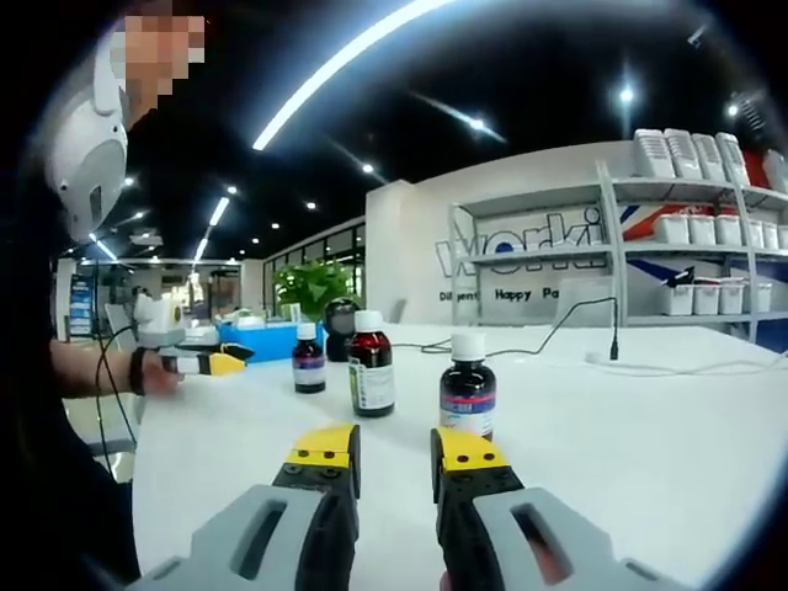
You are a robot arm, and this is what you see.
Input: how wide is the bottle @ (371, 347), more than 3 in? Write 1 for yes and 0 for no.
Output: 0
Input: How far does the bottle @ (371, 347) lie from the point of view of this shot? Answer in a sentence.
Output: The distance between the lens and the bottle @ (371, 347) is 26.4 cm.
